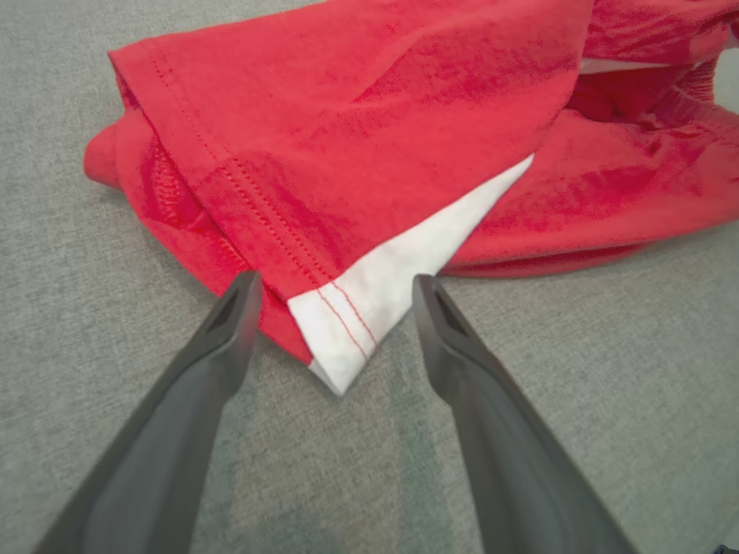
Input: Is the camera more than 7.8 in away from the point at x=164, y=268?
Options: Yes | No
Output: No
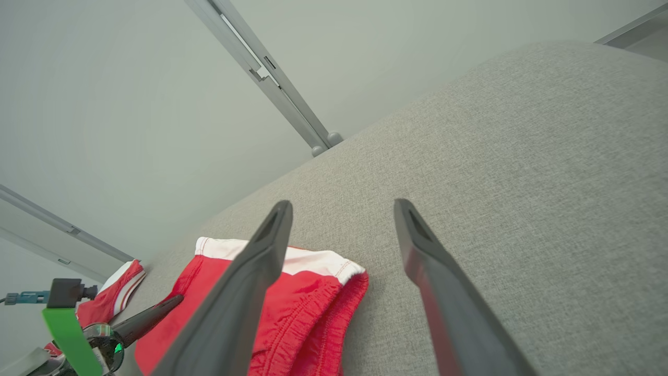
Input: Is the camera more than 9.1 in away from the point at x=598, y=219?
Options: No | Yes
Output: No
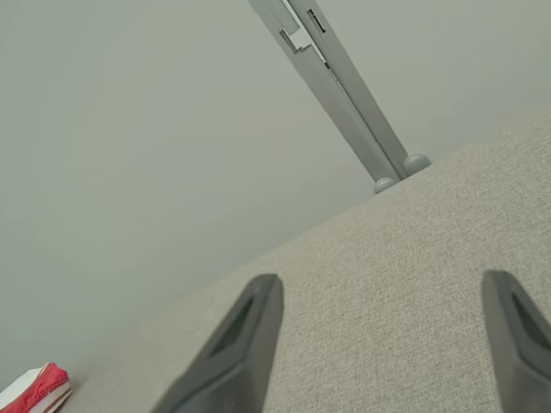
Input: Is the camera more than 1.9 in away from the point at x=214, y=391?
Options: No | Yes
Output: Yes
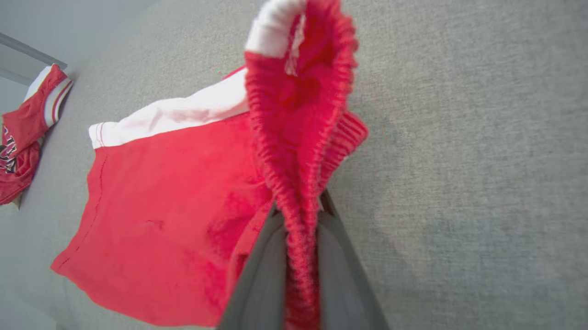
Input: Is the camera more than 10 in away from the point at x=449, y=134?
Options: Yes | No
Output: No
